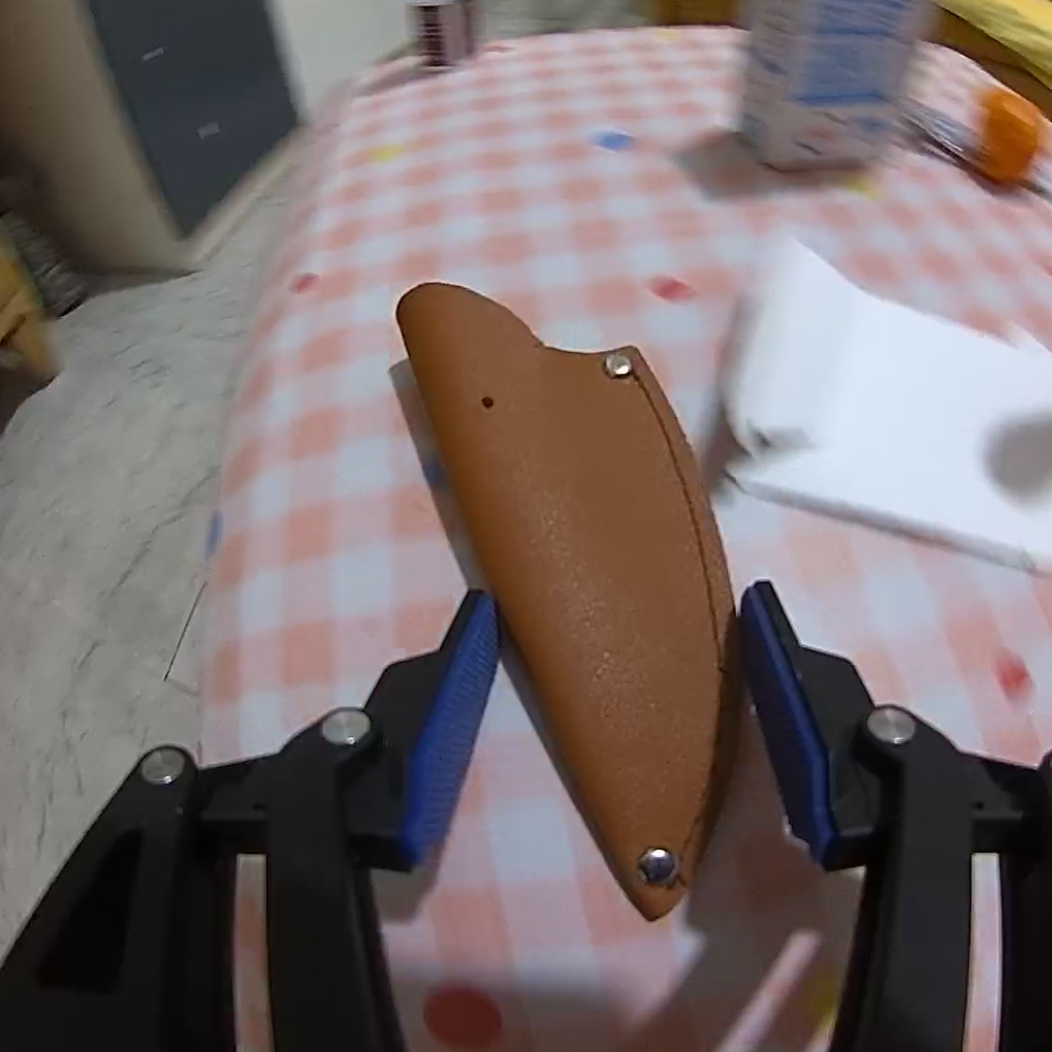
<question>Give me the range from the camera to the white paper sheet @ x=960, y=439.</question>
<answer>Around 15.5 centimeters.</answer>
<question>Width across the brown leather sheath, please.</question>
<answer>Best guess: 4.7 centimeters.</answer>
